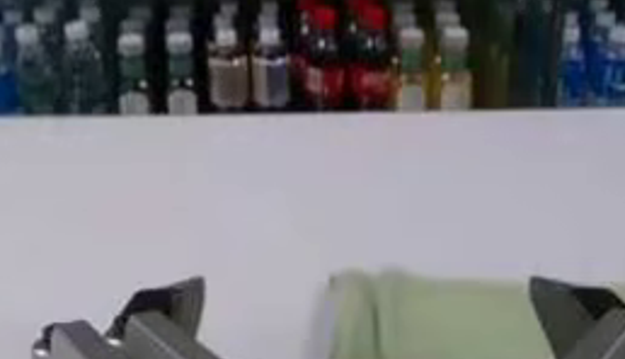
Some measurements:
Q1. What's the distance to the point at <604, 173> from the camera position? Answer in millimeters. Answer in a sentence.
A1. Measured from the camera, the point at <604, 173> is 446mm away.

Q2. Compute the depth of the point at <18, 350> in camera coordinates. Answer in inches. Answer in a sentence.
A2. In camera coordinates, the point at <18, 350> has a depth of 13.6in.

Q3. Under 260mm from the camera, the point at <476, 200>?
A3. nope

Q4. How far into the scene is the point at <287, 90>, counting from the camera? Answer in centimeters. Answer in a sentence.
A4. The point at <287, 90> is at a depth of 124.8cm.

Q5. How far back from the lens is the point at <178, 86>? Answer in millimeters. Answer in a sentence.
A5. The point at <178, 86> sits 1238mm from the camera.

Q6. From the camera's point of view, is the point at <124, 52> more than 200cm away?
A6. nope

